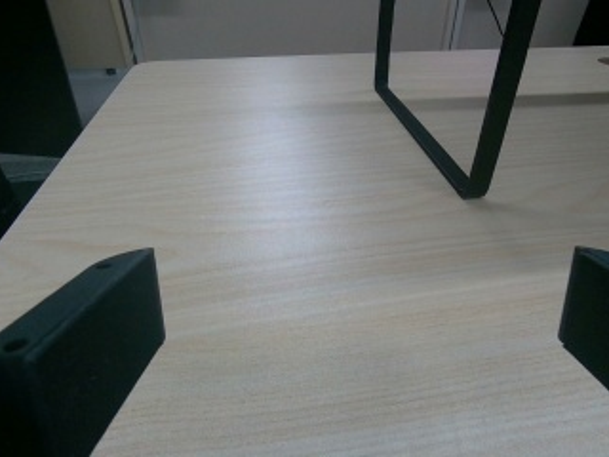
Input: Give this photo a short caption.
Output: A gripper's two dark fingers reach over a pale wood-grain table with a black frame standing on it.
Input: Okay, the surface at <554, 77> versus the surface at <564, 134>: which one's closer to the camera?
Output: surface at <564, 134>
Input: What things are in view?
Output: A light wood-grain tabletop, a black frame-like stand, two dark gripper fingers and a pale wall or panel behind.
Input: Tell me how far into the scene the black stand leg located at <501, 105> sits, measured from the camera. Measure in cm.
Output: 20.4
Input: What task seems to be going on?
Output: None clear; the gripper is open and empty
Input: How far back from the lens is the surface at <145, 122>, in cm?
Output: 35.1
